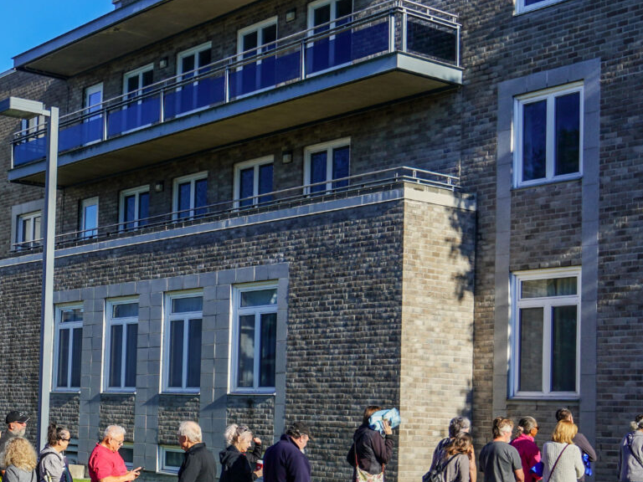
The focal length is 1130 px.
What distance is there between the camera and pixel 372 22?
21.0m

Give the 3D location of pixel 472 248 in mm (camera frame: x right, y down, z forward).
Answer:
(2648, 153, 20526)

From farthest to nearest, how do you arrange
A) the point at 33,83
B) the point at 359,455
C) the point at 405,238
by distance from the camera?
the point at 33,83
the point at 405,238
the point at 359,455

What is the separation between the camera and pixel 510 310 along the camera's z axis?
19.9m

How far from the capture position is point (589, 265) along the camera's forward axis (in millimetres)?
18786

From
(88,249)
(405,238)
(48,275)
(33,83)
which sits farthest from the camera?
(33,83)

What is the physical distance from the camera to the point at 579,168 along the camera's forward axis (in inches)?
760

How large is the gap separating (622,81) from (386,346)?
5.64 metres

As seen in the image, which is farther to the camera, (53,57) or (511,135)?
(53,57)

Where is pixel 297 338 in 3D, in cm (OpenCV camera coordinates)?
(-44, 179, 2085)

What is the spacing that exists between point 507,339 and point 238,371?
539cm

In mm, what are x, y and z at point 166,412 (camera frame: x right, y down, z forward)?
(-3230, 3570, 23365)

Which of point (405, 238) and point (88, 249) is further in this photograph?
point (88, 249)

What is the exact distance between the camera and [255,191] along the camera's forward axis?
25.3 m

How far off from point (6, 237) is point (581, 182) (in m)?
19.3

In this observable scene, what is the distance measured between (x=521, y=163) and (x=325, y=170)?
4.96 m

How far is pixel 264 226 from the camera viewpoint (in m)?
21.9

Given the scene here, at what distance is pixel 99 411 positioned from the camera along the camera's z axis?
2503 cm

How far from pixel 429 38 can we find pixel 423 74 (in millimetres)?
830

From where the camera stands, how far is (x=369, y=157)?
74.5 ft

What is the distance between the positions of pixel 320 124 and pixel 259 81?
1.56 m

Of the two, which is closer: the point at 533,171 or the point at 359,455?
the point at 359,455

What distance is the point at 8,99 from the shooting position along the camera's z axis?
15803mm
